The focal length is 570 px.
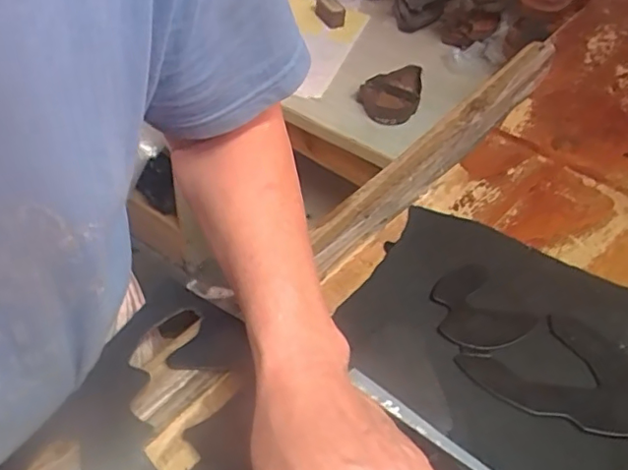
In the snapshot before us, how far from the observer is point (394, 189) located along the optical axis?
1.729 ft

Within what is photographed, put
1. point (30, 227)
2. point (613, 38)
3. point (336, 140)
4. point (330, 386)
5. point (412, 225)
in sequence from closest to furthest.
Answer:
point (30, 227)
point (330, 386)
point (412, 225)
point (613, 38)
point (336, 140)

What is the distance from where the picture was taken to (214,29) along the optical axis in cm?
32.6

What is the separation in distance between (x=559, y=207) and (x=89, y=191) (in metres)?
0.45

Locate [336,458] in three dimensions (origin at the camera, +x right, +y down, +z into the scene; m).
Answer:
(0.011, 0.109, 0.280)

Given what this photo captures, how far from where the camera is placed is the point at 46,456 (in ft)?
1.09

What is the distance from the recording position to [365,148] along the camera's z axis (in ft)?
3.00

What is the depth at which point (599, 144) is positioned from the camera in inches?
24.69

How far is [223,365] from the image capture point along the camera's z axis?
39.1 centimetres

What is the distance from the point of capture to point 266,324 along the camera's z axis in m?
0.33

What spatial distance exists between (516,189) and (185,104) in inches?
14.01

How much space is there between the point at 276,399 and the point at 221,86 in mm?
190

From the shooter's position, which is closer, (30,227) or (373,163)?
(30,227)

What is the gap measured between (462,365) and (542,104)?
0.42 meters

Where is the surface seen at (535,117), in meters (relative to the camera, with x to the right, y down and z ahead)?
(0.260, -0.138, 0.674)

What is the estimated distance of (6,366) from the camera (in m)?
0.27

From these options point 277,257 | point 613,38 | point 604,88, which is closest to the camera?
point 277,257

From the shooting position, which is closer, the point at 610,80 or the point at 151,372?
the point at 151,372

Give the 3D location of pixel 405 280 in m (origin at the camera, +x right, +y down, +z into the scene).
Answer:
(0.074, 0.037, 0.469)

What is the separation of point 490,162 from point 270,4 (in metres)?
0.35

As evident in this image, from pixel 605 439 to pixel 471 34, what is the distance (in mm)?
915

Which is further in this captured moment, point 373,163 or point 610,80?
point 373,163

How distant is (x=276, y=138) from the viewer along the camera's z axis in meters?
0.41
